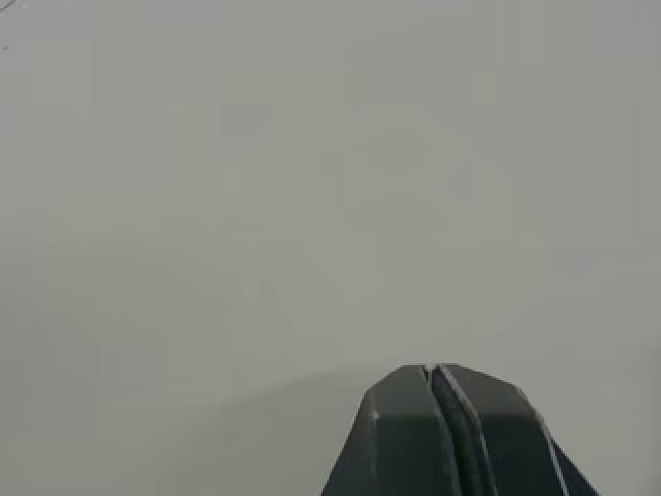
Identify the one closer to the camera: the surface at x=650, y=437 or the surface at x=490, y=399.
the surface at x=490, y=399
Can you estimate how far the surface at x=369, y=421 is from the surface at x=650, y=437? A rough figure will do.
5cm
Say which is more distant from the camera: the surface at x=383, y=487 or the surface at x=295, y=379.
the surface at x=295, y=379
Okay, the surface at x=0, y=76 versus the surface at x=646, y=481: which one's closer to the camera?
the surface at x=646, y=481
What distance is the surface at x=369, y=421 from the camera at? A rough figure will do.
7cm
